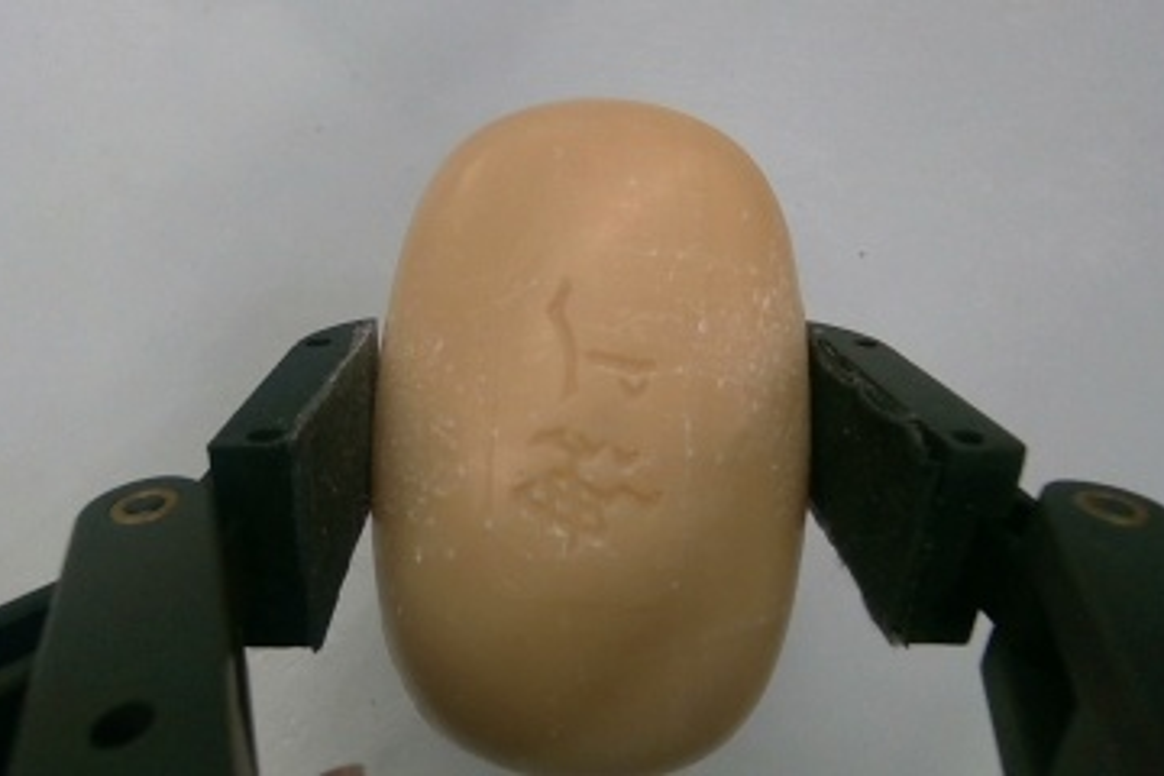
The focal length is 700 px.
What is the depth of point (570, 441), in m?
0.076
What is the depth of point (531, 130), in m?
0.087
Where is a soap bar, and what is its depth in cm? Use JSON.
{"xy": [590, 425], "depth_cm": 7.6}
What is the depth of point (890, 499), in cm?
7.6
